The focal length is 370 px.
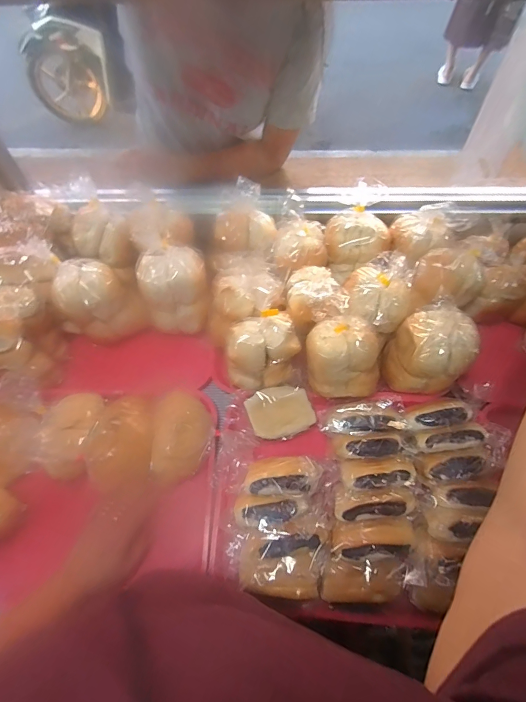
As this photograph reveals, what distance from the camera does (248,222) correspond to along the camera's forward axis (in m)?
0.62

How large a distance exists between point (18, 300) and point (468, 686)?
0.64 m

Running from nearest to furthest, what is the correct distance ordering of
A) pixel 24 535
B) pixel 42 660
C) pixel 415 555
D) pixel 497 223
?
pixel 42 660, pixel 415 555, pixel 24 535, pixel 497 223

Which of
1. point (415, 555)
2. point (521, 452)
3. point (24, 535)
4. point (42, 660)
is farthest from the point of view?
point (24, 535)

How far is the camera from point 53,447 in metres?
0.54

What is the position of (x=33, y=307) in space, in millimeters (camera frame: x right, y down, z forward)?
(-351, -67, 573)

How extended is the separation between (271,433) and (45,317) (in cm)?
40.5

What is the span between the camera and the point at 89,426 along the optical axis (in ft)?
1.83

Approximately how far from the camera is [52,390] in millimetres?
614

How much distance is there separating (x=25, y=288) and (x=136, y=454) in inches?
11.59

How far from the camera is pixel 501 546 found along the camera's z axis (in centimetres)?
25.6

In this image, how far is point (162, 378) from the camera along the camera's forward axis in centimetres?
72.1

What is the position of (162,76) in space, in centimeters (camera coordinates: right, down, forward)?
(-17.0, -46.4, 63.2)

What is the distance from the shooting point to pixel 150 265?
581 mm

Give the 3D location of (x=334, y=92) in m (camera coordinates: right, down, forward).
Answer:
(0.362, -1.302, 1.886)

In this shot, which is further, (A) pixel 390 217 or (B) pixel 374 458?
(A) pixel 390 217

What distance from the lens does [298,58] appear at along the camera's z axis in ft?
1.98

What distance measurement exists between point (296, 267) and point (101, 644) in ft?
1.69

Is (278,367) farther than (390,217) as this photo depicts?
No

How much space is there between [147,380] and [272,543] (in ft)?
1.27

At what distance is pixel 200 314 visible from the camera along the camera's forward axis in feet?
2.08

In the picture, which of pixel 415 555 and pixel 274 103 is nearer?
pixel 415 555

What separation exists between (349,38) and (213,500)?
83.17 inches
